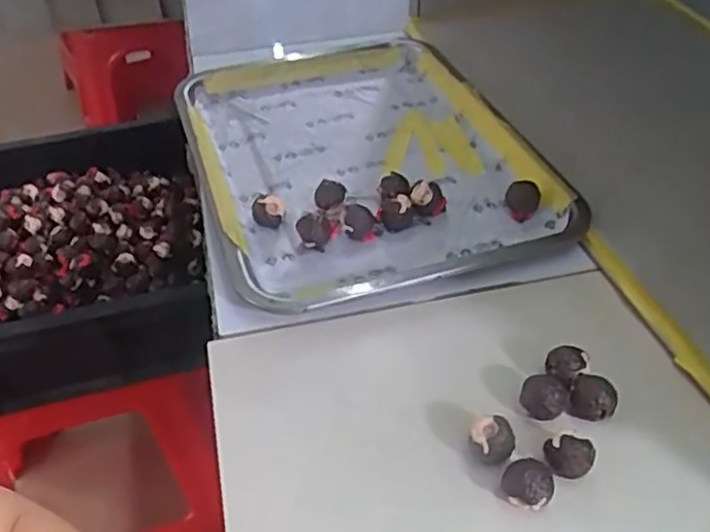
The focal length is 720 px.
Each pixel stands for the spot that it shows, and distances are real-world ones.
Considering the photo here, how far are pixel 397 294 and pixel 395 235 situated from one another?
6.8 cm

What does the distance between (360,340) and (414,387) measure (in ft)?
0.169

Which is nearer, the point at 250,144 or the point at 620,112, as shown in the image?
the point at 250,144

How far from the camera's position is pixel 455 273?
19.18 inches

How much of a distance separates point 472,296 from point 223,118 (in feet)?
1.014

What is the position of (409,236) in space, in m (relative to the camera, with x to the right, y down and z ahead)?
(0.040, -0.022, 0.534)

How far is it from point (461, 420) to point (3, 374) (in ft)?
1.866

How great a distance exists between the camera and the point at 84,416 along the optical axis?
82.9 centimetres

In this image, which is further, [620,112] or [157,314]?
[620,112]

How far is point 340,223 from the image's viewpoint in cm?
52.1

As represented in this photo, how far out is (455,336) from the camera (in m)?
0.465

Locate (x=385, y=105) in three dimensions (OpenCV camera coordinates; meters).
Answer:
(0.029, -0.154, 0.688)

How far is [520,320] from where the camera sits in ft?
1.549

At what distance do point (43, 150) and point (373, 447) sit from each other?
3.394ft

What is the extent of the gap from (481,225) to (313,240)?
0.430 feet

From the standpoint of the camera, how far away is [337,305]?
1.536 ft

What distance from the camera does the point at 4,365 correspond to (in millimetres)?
765

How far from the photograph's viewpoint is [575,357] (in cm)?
41.6

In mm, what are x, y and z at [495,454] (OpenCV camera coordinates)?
(74, 99, 379)

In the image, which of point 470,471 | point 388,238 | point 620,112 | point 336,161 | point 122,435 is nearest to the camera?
point 470,471

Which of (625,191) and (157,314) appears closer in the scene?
(625,191)

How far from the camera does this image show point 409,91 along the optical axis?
0.720 meters

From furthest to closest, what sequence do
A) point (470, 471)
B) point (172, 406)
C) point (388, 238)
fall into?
point (172, 406)
point (388, 238)
point (470, 471)
